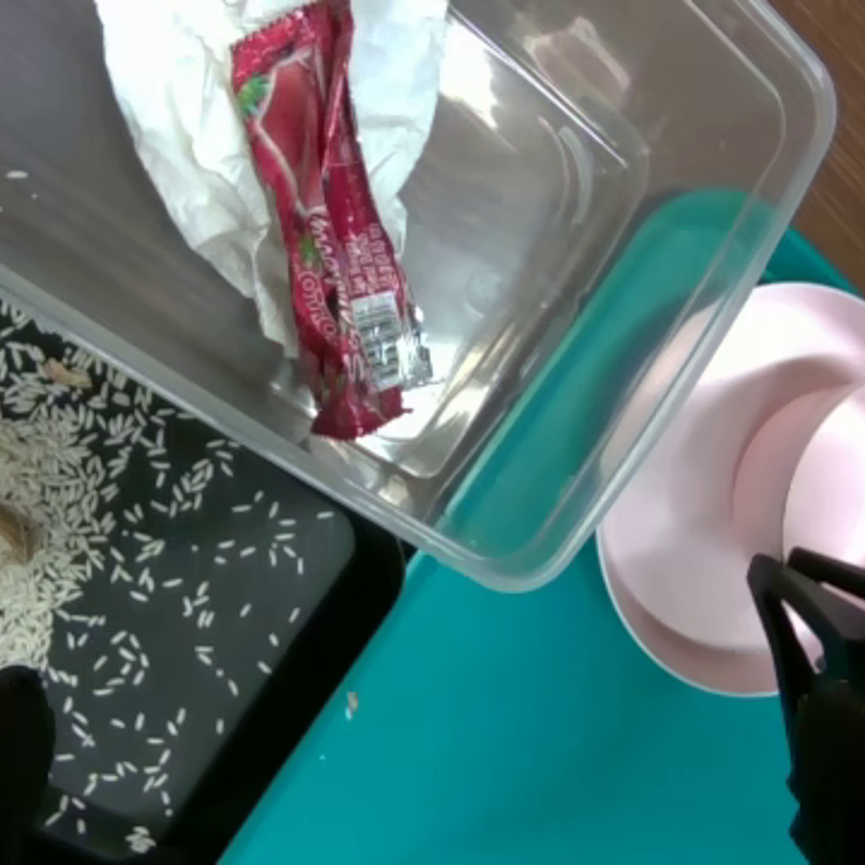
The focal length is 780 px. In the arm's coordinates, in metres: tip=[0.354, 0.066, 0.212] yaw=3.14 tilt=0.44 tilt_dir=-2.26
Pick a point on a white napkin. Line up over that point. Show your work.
White napkin: at (171, 37)
Spot straight below the gripper: (264, 458)
Offset right in the image ≈ -0.029 m
Offset up in the image ≈ 0.138 m
Image right, in the arm's axes = (cos(yaw), sin(yaw)) = (cos(3.14), sin(3.14)) = (-1.000, 0.002)
Image up, in the arm's axes = (-sin(yaw), cos(yaw)) = (-0.002, -1.000)
Move = offset right × image right + offset up × image up = -0.029 × (-1.000, 0.002) + 0.138 × (-0.002, -1.000) = (0.029, -0.138) m
New position = tip + move = (0.354, 0.066) + (0.029, -0.138) = (0.383, -0.072) m
Distance to move = √(0.029² + (-0.138)²) = 0.141 m
Lined up already (within 0.02 m)? 0.141 ≥ 0.02, so no
